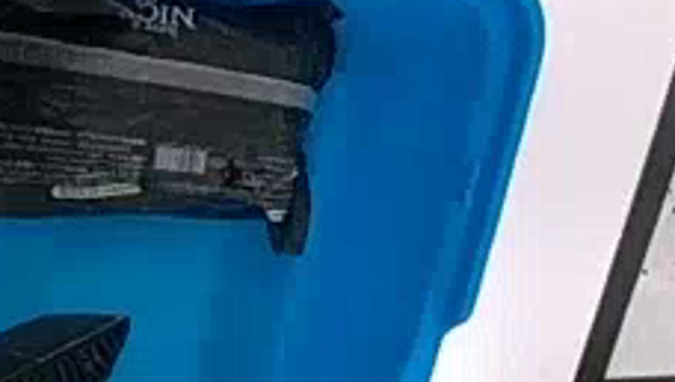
Q: How far does the camera sit from point (x=318, y=262) (cm)? A rough figure will do. Answer in JSON.
A: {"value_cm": 27}
Q: How far does point (x=649, y=279) sit from point (x=87, y=303) (cm)? A rough figure will do. Answer in JSON.
A: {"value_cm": 176}
Q: is point (x=649, y=279) closer than 80 cm to the camera
Answer in JSON.
A: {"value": false}
Q: Estimate depth: point (x=116, y=39). (in cm) A rough figure will do. Answer in JSON.
A: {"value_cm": 17}
Q: Is point (x=415, y=312) less than 10 cm away from where the picture was taken? Answer in JSON.
A: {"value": false}
Q: how far apart point (x=392, y=223) and point (x=632, y=220)
(in cm) A rough figure will do. Answer in JSON.
A: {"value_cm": 155}
Q: Tell me: point (x=632, y=220) or point (x=392, y=223), which is nearer the camera? Answer in JSON.
A: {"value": "point (x=392, y=223)"}
